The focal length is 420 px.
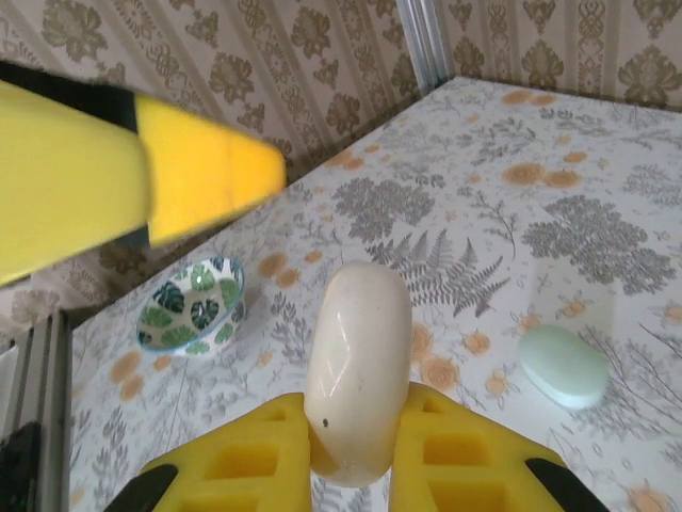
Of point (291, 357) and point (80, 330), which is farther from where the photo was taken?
point (80, 330)

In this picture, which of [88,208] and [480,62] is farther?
[480,62]

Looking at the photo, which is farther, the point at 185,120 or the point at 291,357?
the point at 291,357

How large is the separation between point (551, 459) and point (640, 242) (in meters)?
0.354

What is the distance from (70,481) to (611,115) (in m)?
0.678

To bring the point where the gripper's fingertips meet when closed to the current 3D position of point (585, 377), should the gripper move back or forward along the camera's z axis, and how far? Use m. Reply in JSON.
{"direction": "forward", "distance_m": 0.165}

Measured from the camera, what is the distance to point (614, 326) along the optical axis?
30.0cm

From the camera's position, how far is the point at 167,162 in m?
0.133

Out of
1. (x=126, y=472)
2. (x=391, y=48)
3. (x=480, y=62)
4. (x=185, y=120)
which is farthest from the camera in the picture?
(x=391, y=48)

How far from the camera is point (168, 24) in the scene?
0.540m

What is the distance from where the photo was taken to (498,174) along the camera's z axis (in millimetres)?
472

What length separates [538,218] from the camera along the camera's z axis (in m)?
0.403

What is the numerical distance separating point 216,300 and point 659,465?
40.8 centimetres

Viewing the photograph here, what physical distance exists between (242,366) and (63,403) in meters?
0.234

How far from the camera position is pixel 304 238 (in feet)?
1.712

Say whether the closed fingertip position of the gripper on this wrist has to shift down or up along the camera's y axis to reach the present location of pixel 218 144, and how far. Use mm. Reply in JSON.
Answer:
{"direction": "up", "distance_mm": 72}

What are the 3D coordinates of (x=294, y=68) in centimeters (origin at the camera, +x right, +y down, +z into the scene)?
(-7.7, -29.0, 64.4)

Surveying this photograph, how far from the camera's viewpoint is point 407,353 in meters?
0.080

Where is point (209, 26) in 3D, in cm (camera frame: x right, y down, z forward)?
(-18.4, -31.3, 56.3)

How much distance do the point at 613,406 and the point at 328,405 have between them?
26.7 cm

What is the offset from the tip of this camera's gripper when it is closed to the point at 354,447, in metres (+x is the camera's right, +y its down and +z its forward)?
(0.001, -0.001, -0.019)

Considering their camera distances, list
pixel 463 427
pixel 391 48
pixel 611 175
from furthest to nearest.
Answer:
pixel 391 48, pixel 611 175, pixel 463 427

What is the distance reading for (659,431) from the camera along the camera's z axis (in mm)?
246

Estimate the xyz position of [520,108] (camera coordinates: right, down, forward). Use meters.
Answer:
(0.237, -0.198, 0.555)

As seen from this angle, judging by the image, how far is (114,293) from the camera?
25.91 inches

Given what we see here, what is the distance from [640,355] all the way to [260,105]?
57.6cm

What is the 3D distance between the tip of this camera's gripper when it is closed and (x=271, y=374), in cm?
31.0
